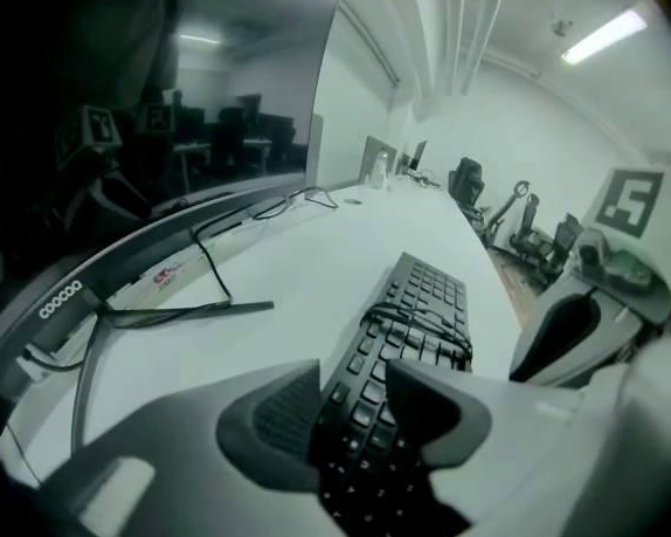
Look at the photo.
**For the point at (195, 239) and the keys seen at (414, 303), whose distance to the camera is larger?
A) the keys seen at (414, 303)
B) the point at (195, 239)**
B

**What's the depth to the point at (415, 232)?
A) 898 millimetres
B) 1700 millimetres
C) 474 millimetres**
C

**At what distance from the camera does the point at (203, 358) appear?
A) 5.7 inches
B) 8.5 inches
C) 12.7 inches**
A

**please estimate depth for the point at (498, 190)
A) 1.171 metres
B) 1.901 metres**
B

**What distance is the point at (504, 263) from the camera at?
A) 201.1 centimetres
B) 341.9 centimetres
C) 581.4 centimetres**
A

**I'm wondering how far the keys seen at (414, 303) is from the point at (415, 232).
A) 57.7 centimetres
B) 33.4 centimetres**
B

